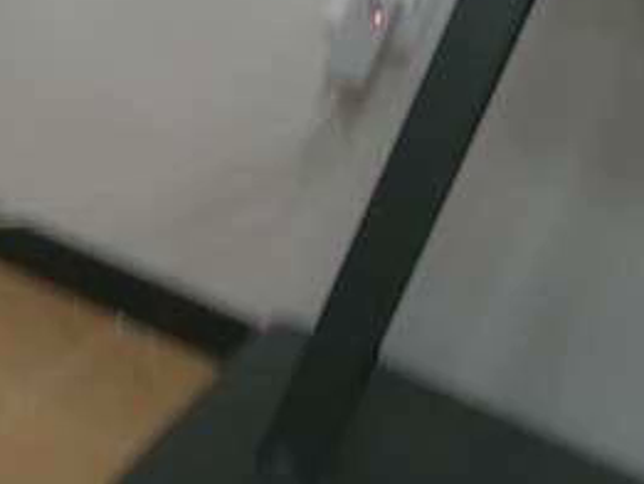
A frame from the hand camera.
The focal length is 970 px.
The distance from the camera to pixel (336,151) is 36 inches.
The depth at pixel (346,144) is 36 inches.
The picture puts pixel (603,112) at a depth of 34 inches.
